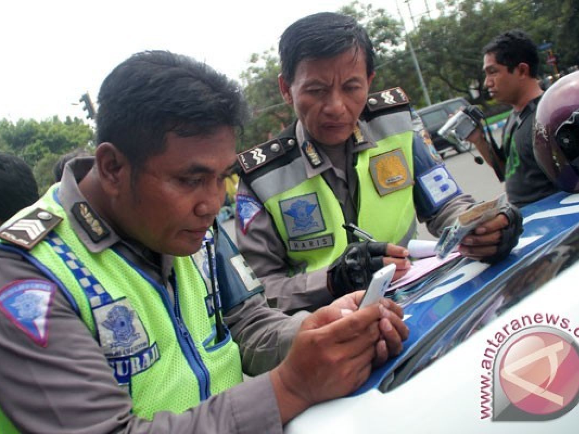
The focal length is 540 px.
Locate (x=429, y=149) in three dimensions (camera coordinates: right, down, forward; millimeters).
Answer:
(568, -274, 2207)

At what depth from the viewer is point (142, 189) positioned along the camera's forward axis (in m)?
1.21

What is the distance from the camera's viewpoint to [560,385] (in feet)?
3.44

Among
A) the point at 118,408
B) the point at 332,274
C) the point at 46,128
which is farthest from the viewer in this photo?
the point at 46,128

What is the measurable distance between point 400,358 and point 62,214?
0.82 m

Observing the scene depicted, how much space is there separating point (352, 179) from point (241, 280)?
71 cm

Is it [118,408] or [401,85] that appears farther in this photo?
[401,85]

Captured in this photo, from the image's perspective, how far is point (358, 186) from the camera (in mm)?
2076

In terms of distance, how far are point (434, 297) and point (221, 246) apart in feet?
2.10

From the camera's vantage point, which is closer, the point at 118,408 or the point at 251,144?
the point at 118,408

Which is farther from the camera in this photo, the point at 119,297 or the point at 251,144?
the point at 251,144

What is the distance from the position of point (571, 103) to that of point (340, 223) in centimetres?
91

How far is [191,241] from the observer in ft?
4.21

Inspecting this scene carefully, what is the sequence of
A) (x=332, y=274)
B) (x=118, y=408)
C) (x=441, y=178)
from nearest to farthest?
(x=118, y=408), (x=332, y=274), (x=441, y=178)

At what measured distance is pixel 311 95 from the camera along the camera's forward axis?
6.63 feet

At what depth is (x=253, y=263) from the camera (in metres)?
2.02

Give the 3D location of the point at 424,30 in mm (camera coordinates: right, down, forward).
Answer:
(7167, -9894, 28849)

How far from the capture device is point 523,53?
12.6 feet

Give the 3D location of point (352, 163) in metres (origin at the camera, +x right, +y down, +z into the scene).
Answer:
(0.25, -0.21, 2.12)

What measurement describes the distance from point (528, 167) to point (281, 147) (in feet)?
5.16

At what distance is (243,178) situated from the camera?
205cm

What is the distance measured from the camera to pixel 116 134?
48.1 inches

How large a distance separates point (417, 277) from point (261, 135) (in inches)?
1096
